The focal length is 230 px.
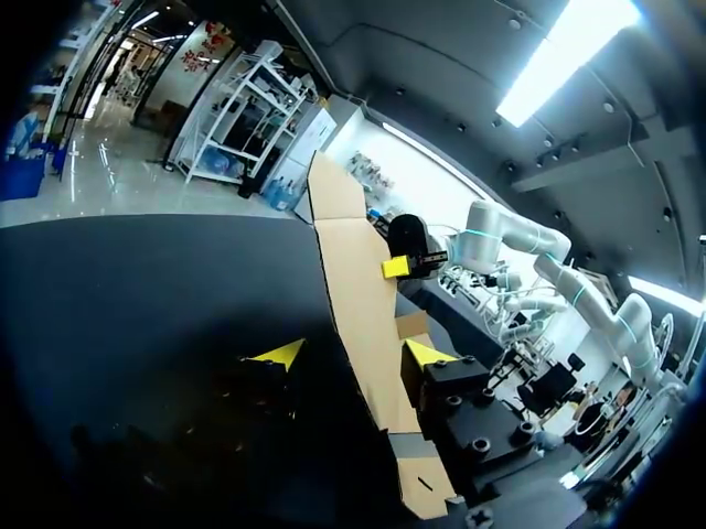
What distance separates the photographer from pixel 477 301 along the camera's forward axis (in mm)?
3947

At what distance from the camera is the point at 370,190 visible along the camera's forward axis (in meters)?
5.000

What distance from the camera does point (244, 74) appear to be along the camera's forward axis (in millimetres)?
1875

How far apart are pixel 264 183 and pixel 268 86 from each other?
175.6 centimetres

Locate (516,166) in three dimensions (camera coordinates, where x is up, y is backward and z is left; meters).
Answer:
(1.836, -3.581, -3.233)

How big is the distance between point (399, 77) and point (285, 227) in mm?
4591

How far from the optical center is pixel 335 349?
32.1cm

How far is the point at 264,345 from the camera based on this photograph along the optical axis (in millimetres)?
243

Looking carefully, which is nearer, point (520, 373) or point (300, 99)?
point (300, 99)

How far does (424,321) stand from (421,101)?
16.840ft

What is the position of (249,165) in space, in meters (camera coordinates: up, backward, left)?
(1.471, -3.223, 1.668)

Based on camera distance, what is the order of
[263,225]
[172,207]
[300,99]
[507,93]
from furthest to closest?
1. [300,99]
2. [172,207]
3. [507,93]
4. [263,225]

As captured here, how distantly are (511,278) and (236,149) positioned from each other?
10.994ft

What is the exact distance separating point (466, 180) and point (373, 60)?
3.187m

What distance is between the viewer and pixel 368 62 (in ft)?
11.261

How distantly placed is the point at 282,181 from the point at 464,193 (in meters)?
3.823

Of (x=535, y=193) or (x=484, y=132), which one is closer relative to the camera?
(x=484, y=132)

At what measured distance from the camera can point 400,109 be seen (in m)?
4.182

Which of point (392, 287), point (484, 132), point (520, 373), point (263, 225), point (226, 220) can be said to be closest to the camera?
point (392, 287)

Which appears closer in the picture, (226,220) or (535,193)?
(226,220)

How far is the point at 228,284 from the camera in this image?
291 millimetres

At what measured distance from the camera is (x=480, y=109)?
112.77 inches

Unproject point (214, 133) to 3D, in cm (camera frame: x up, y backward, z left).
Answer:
(154.9, -220.3, 174.4)
